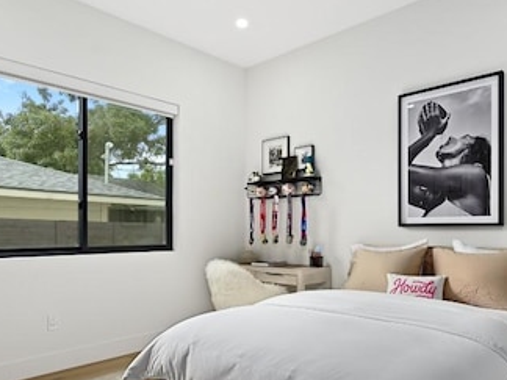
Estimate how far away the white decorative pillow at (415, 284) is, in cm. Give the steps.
Edge pixels: (386, 285), (444, 287)
Actual span ≈ 33.9 cm
Span in the image = sqrt((444 - 386)^2 + (287 - 285)^2) = 58 px
Focal length ≈ 430 px
Distance = focal length * actual span / span in the image = 430 * 33.9 / 58 = 251.3 cm
